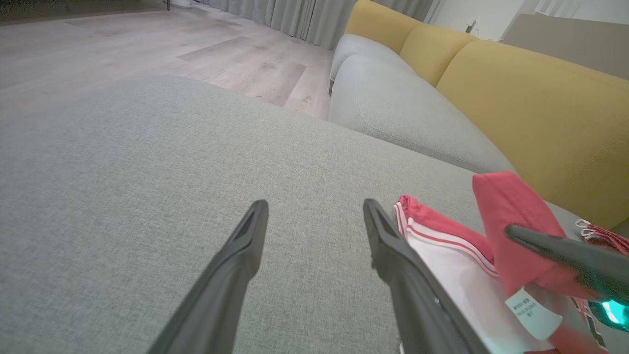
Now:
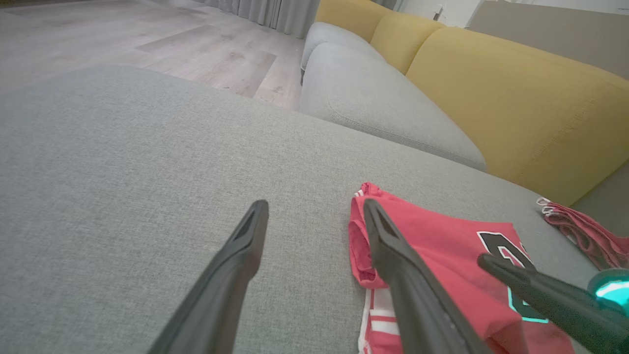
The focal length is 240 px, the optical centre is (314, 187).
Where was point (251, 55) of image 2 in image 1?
[282, 66]
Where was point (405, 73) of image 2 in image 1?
[435, 85]
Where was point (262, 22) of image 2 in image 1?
[293, 34]
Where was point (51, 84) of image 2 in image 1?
[117, 92]
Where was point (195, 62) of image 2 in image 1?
[230, 72]
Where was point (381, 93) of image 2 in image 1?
[412, 106]
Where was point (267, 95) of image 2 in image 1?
[296, 104]
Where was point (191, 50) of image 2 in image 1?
[227, 60]
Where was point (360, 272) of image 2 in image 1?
hidden
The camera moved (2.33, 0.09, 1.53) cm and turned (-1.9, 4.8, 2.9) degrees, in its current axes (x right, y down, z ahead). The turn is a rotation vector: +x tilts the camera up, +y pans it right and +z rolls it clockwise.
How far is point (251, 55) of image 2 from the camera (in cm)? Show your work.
Match in image 1: (282, 66)
Lens distortion: small
Corrected for the turn = (282, 66) rotated by (1.9, -4.8, -2.9) degrees = (254, 56)
Disparity in x = 254 - 251 = 3 px, too small to triangulate
Depth ≈ 192.5 cm
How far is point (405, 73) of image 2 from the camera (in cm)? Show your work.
Match in image 1: (435, 85)
Lens distortion: small
Corrected for the turn = (435, 85) rotated by (1.9, -4.8, -2.9) degrees = (407, 74)
Disparity in x = 407 - 405 = 2 px, too small to triangulate
Depth ≈ 160.2 cm
